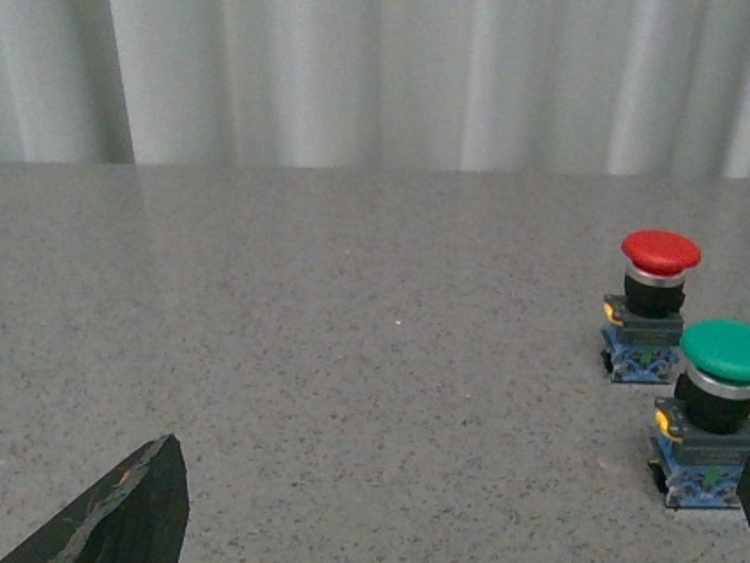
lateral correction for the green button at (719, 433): right
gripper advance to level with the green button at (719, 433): 0.14 metres
